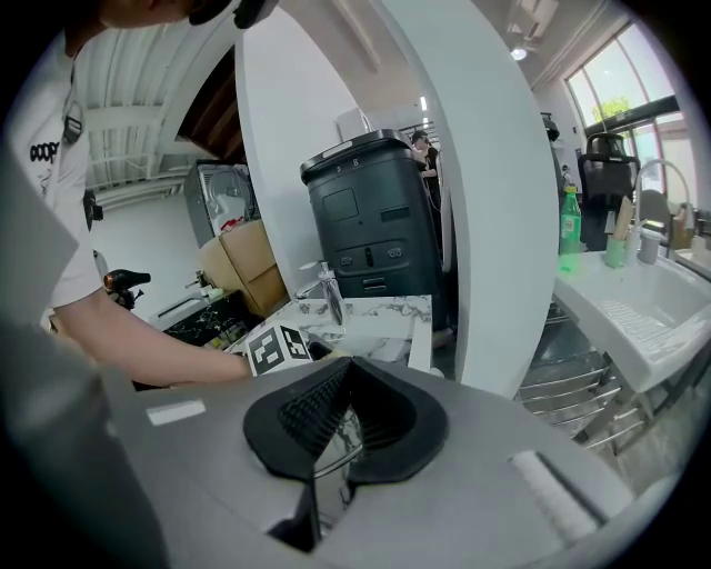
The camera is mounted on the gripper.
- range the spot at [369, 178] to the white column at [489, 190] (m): 0.478
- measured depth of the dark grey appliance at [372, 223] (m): 0.679
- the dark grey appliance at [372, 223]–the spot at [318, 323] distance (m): 0.456
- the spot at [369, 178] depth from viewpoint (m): 0.612
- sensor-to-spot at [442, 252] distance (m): 0.992
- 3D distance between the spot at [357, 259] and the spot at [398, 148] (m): 0.501
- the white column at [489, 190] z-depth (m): 0.247
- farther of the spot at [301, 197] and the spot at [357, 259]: spot at [301, 197]
